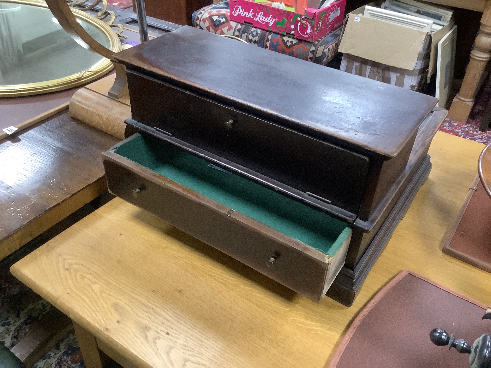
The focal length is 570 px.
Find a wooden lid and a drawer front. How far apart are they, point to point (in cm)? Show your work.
Wooden lid: at (284, 89), depth ~ 93.9 cm
Drawer front: at (221, 228), depth ~ 94.5 cm
Difference across the image ~ 25.1 cm
Depth difference = 94.5 - 93.9 = 0.6 cm
Distance = sqrt(difference across the image**2 + depth difference**2) = sqrt(25.1**2 + 0.6**2) = 25.1 cm
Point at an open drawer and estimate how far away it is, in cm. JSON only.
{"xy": [230, 214], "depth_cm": 91.2}
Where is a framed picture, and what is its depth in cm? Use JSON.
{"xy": [446, 66], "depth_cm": 206.4}
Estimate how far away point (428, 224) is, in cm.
112.7
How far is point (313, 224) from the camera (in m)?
1.00
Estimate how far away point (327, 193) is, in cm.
91.6
